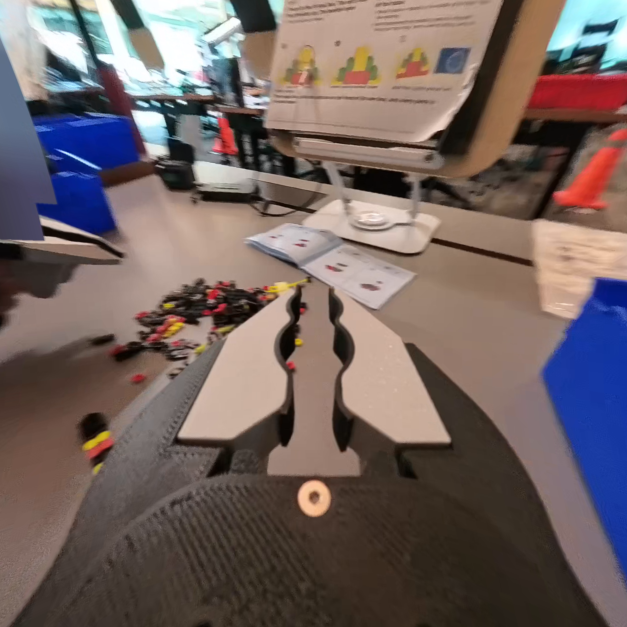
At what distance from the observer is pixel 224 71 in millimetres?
1817

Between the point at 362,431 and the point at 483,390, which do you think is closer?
the point at 362,431

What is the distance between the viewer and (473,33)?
0.285m

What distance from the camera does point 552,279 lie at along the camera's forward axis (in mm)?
366

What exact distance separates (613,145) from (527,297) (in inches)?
113.06

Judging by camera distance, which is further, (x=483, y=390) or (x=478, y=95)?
(x=478, y=95)

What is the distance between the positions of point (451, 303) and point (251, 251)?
1.017 ft

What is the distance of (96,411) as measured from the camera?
24.0cm

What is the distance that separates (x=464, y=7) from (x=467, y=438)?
0.437 meters

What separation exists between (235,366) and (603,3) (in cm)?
643.8

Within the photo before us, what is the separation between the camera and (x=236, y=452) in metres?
0.062

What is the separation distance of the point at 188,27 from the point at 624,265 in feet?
22.635

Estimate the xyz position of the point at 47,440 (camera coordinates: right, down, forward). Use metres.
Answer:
(-0.217, 0.103, 0.222)

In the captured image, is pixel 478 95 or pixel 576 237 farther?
pixel 576 237

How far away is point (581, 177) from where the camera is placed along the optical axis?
7.377ft

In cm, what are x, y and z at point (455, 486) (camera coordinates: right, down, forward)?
(2.9, 3.6, 5.5)

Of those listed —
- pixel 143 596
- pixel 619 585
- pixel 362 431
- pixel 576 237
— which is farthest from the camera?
pixel 576 237

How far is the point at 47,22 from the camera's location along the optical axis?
368.5cm

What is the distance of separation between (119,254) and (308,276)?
0.216 meters

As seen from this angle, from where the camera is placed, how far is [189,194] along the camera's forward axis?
652 millimetres

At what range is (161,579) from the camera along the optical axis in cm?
4.1

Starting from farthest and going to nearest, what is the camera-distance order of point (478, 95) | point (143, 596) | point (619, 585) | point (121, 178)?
point (121, 178)
point (478, 95)
point (619, 585)
point (143, 596)

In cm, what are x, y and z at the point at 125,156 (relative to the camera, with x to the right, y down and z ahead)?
(-51.9, -43.5, 75.0)
